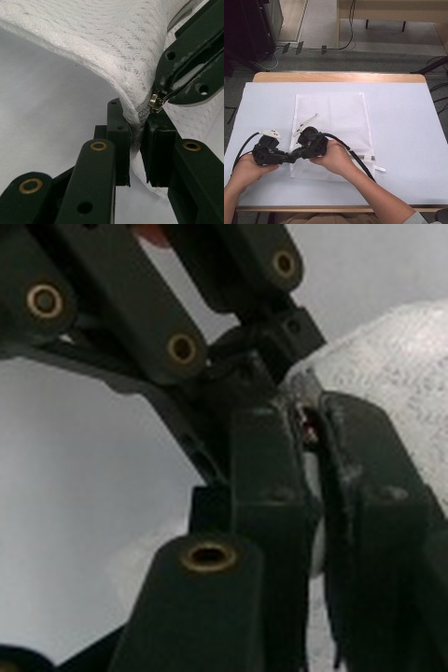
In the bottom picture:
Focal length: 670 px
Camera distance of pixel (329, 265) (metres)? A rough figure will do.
0.18 m
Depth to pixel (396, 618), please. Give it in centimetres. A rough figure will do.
8 cm
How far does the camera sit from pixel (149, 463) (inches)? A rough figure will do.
7 in
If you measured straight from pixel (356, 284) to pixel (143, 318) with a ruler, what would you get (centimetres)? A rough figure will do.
9 cm
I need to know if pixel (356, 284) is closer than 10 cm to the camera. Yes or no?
no
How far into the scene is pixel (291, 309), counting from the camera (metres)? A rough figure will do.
0.12 m
